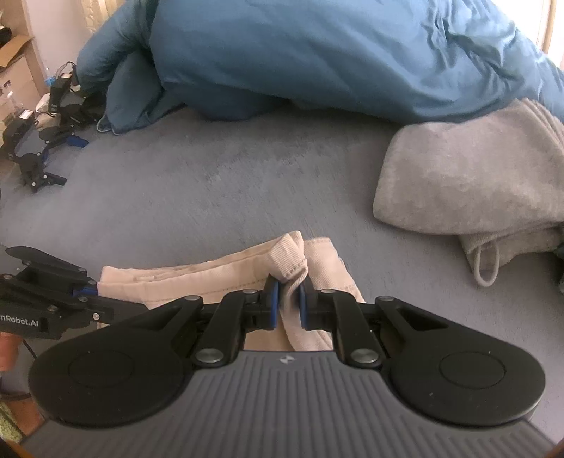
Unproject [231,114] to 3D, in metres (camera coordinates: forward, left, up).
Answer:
(0.312, 0.072, 0.146)

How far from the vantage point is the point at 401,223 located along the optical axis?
0.207 meters

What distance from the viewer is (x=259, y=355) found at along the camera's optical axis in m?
0.062

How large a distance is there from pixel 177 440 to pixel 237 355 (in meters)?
0.032

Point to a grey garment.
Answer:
(469,183)

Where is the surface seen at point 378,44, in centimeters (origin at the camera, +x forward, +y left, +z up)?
(20.2, -9.1, 18.1)

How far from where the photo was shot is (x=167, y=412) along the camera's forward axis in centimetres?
3.8

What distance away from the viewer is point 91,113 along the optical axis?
45.9 centimetres

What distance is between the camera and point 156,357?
0.179 ft

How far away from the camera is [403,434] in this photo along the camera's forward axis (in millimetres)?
34

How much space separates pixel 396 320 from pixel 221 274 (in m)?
0.108

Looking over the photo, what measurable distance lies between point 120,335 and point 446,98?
0.317m

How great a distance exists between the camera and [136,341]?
0.059 m

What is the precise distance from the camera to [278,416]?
1.62 inches

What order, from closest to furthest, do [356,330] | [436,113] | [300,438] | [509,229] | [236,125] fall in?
[300,438] → [356,330] → [509,229] → [436,113] → [236,125]

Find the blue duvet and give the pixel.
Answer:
[317,53]

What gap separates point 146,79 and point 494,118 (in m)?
0.540

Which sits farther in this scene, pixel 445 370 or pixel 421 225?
pixel 421 225

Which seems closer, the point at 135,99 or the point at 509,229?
the point at 509,229
